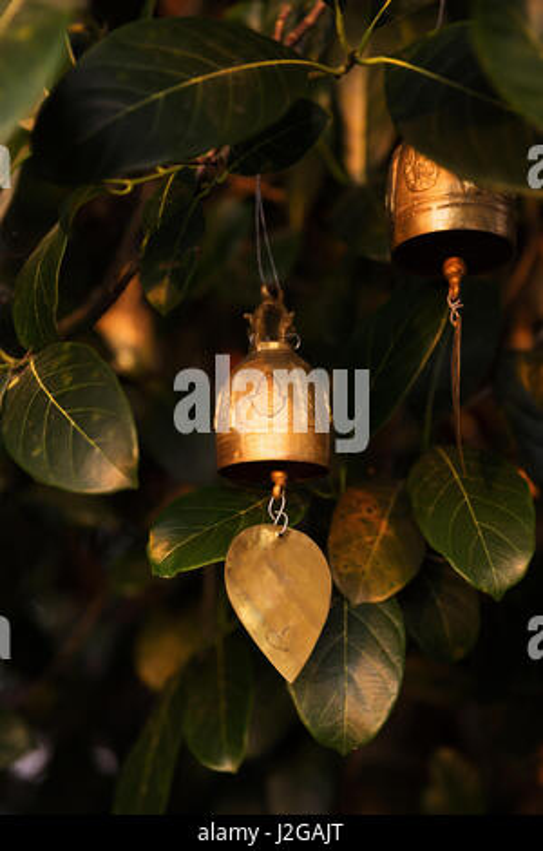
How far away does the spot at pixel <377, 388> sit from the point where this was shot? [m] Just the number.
0.766
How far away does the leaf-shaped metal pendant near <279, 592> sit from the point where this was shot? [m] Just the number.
0.626
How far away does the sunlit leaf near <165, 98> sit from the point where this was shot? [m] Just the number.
0.576
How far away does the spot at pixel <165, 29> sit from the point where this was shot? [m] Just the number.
0.594
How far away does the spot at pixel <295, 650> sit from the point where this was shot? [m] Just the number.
0.622
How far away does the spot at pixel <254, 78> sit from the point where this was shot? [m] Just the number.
0.602
